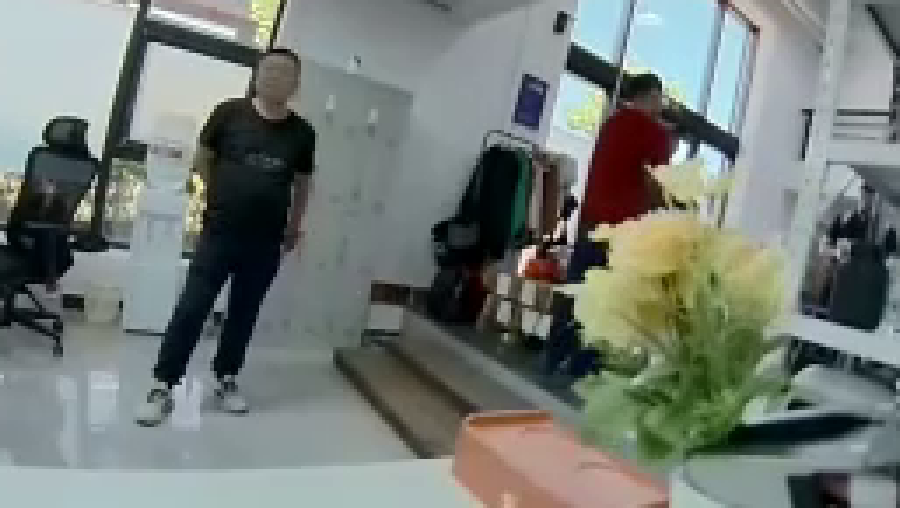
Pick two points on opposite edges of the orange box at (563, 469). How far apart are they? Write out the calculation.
Physical size ≈ 22.4 cm
Edge pixels: (453, 463), (645, 475)
Apparent size = √((645 − 453)² + (475 − 463)²) = 192 px
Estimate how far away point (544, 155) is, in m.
4.30
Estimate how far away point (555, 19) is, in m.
4.46
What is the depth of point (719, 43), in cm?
599.8
